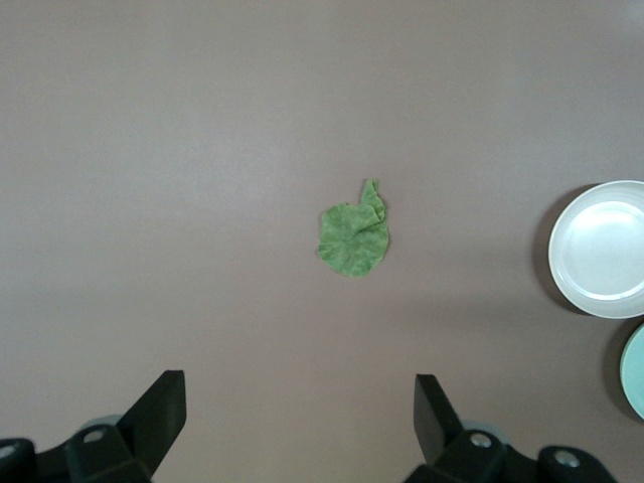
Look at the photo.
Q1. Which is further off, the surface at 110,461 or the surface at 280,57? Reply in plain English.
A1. The surface at 280,57 sits farther back.

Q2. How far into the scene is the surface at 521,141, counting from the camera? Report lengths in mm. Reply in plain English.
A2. About 568 mm from the camera.

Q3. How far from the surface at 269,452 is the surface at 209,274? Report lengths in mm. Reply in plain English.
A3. Somewhere around 312 mm.

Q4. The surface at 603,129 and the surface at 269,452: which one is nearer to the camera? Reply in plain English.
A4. Looks like the surface at 603,129.

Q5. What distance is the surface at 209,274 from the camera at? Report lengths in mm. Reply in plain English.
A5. 620 mm.

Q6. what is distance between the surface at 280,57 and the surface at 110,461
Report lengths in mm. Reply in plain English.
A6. Roughly 588 mm.

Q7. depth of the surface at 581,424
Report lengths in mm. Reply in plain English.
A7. The depth is 603 mm.

